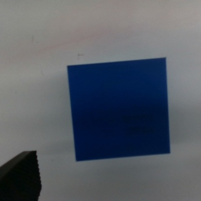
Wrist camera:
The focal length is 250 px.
pointing at the blue cube seen at (119, 109): required horizontal and vertical move
Use centimetres. Answer in JSON. Positive means right and down.
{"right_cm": -0.6, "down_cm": -2.3}

Along the gripper's forward direction, how far do the fingertips have left to the blue cube seen at (119, 109)? Use centimetres. Answer in JSON.
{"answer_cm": 1.8}

